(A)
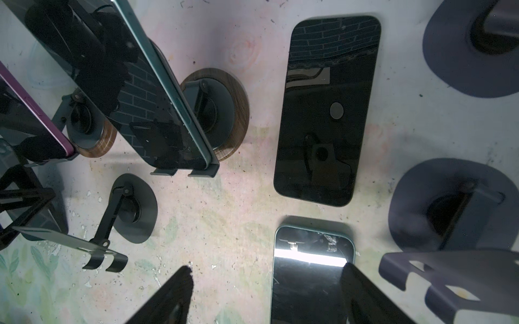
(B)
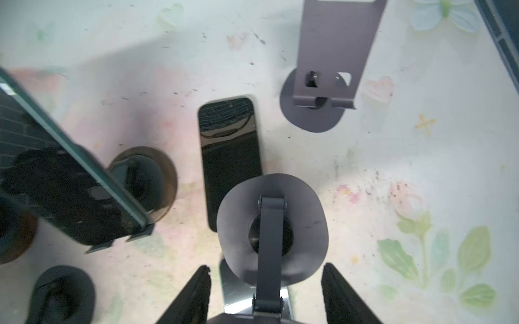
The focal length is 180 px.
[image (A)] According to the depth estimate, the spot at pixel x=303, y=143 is 169 mm from the camera.
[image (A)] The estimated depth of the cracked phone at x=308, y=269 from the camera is 171 mm.
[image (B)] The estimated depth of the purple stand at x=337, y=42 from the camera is 150 mm.
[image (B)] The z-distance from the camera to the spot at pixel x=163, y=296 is 214 mm.
